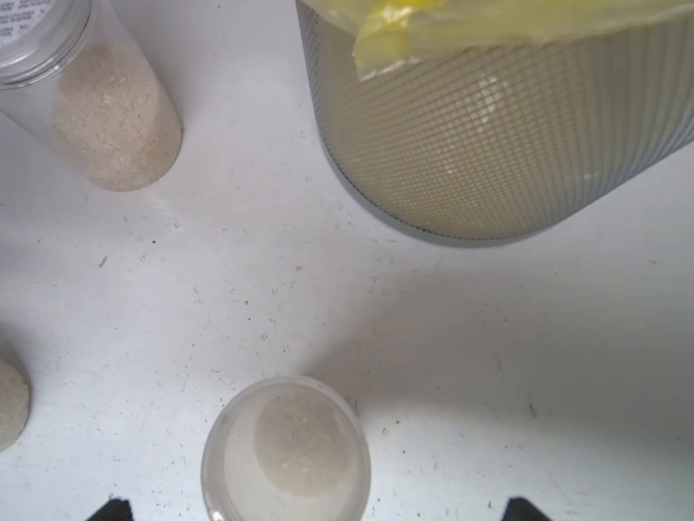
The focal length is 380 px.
> In the camera view, which way is the yellow bag at [415, 16] from the wider jar at [27, 32]: left or right?
right
> With respect to the camera, is the wider jar at [27, 32] moved farther or closer when it's brought to the yellow bag at [415, 16]?
closer
